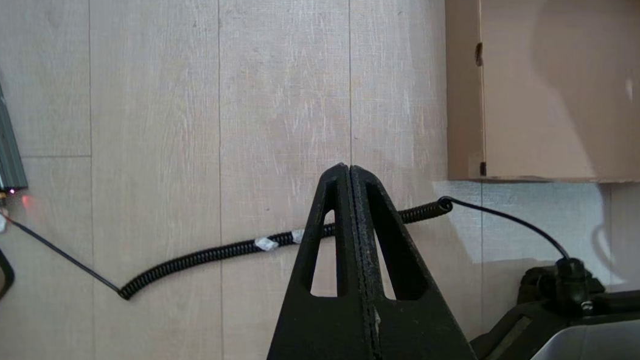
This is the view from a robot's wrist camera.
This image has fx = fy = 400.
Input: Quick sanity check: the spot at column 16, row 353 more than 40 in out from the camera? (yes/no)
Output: No.
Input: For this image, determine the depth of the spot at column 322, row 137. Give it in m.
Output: 0.62
